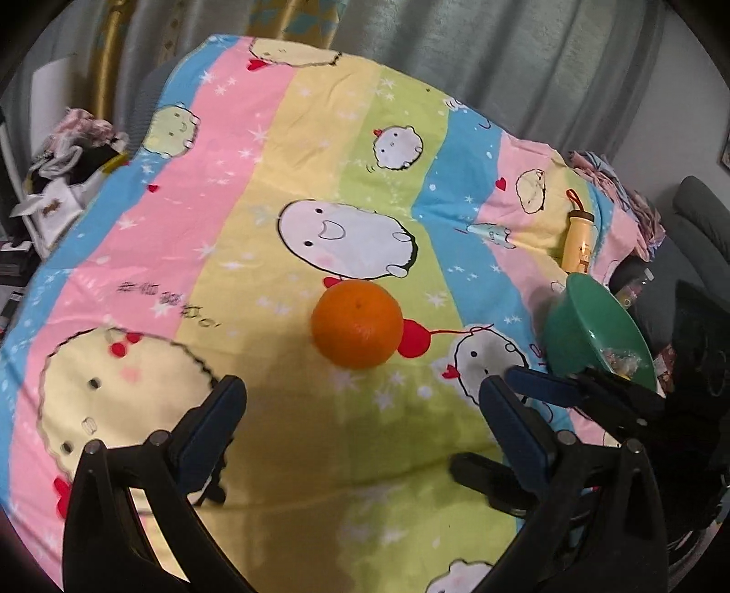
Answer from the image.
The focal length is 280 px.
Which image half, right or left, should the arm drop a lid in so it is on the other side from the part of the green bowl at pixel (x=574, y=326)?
left
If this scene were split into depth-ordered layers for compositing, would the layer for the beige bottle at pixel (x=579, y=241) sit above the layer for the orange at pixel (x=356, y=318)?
no
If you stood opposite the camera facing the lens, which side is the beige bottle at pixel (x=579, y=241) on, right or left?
left
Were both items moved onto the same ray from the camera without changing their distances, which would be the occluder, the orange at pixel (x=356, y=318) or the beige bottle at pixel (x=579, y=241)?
the orange
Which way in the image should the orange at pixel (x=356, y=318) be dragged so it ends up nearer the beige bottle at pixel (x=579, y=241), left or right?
right
